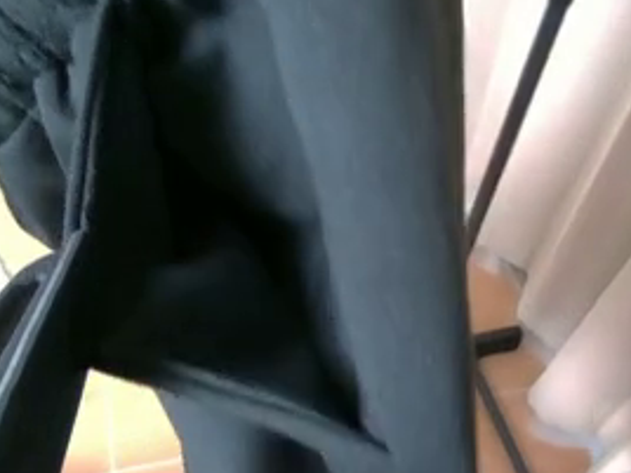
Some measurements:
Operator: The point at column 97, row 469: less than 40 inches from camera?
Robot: No.
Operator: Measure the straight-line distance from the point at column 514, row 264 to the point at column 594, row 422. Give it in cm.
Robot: 37.8 centimeters.
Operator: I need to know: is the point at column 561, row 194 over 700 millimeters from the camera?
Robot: Yes.
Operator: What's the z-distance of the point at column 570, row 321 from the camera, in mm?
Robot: 1331 millimeters.
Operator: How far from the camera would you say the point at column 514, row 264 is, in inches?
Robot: 60.7 inches.
